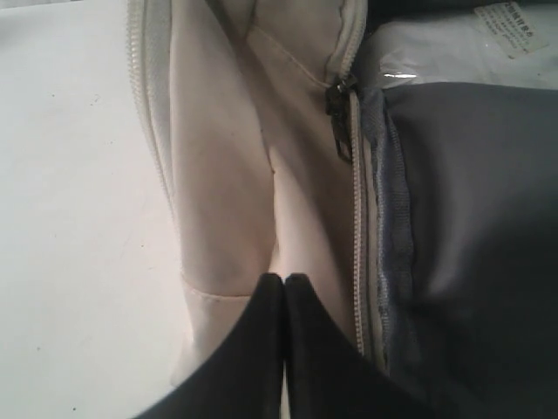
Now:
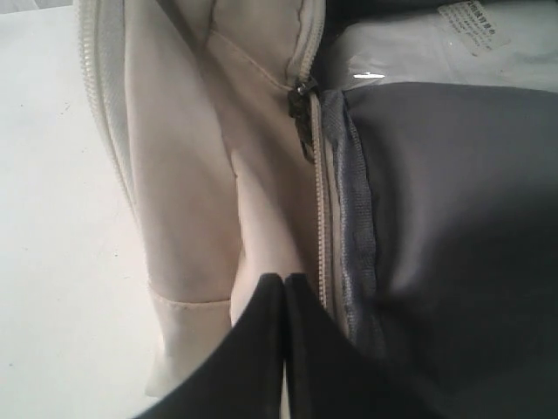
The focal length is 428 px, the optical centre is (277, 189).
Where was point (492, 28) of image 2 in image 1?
[529, 30]
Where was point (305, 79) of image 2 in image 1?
[345, 77]
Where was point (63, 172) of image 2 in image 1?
[92, 162]
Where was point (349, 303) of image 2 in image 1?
[384, 304]
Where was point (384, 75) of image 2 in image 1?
[416, 75]
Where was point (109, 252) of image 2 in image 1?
[135, 243]
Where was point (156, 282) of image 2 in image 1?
[189, 274]
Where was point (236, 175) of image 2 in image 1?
[274, 171]
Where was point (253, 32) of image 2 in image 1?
[294, 28]
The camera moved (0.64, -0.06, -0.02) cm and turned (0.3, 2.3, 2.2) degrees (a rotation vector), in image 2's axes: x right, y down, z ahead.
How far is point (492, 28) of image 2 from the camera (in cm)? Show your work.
Same point in image 1: (529, 30)
Lens distortion: small
Without the rotation = (529, 30) rotated by (-0.3, -2.3, -2.2) degrees = (500, 27)
Disparity in x = 500 - 492 = 8 px, too small to triangulate
Estimated depth: about 30.9 cm
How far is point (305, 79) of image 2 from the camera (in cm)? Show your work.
Same point in image 1: (345, 77)
Lens distortion: small
Without the rotation = (345, 77) rotated by (-0.3, -2.3, -2.2) degrees = (323, 78)
Disparity in x = 323 - 305 = 18 px
Pixels from centre = 323 - 277 = 46 px
Depth = (focal length * move right - pixels from centre * move ahead) / disparity = (428 * 0.64 - 46 * (-0.02)) / 18 = (273.92 - (-0.92)) / 18 = 274.84 / 18 = 15.3 cm
